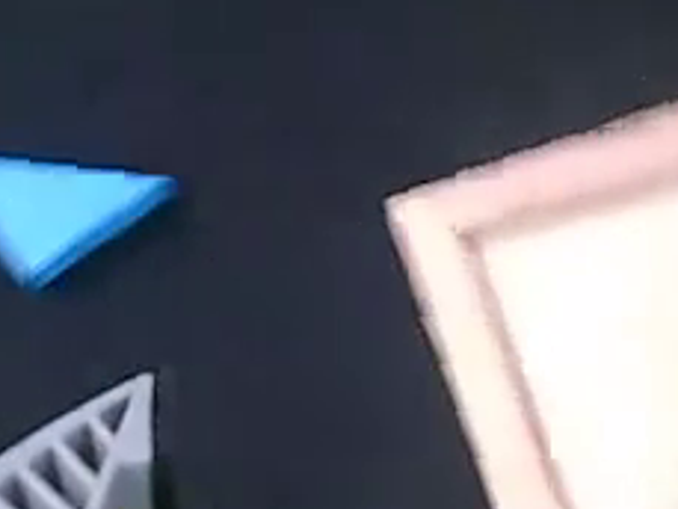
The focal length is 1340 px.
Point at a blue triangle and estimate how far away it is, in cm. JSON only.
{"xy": [51, 208], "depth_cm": 27.2}
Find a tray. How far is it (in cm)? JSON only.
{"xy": [501, 400], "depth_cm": 24.6}
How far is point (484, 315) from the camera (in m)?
0.25
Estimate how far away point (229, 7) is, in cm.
29.3
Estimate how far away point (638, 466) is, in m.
0.24
